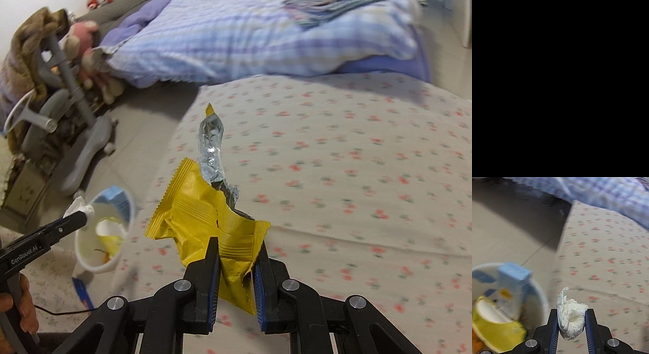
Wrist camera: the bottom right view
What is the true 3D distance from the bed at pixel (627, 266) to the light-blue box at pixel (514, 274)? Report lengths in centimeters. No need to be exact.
~24 cm
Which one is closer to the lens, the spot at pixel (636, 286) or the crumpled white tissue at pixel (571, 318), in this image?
the crumpled white tissue at pixel (571, 318)
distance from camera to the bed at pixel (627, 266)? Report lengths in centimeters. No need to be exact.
~32 cm
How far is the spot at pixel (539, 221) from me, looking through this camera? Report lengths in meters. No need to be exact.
~0.84 m
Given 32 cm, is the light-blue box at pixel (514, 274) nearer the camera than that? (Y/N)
Y
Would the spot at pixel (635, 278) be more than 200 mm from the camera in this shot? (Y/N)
Y
